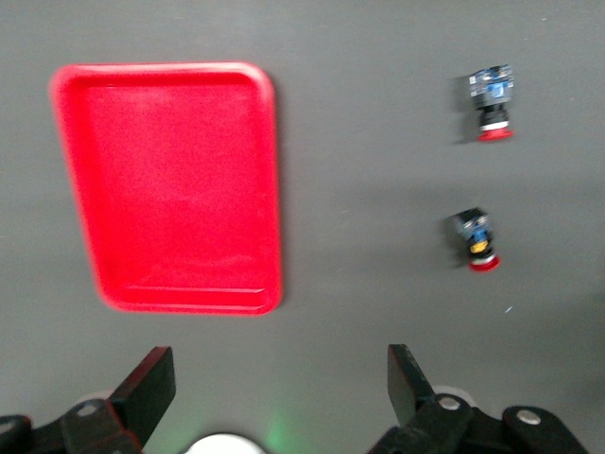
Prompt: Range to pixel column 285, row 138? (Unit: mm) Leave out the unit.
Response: 461

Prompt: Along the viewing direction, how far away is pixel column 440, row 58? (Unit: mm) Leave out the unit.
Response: 418

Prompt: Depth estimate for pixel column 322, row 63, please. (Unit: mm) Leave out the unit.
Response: 428

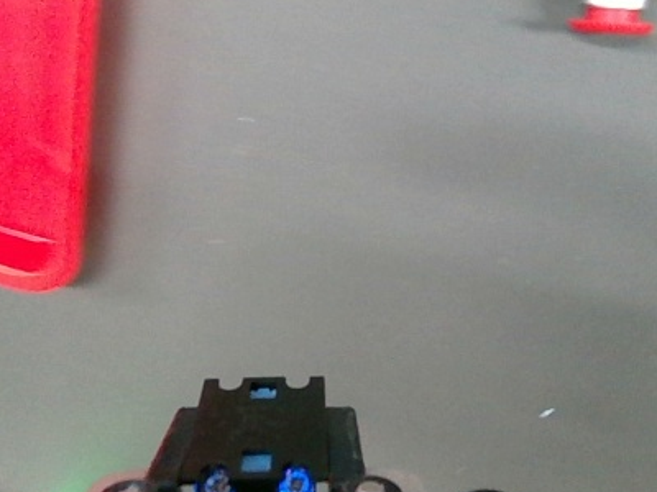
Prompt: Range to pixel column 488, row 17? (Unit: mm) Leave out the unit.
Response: 332

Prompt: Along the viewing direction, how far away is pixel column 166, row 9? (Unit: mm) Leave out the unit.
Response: 352

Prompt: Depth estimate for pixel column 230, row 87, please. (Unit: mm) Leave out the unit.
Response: 367

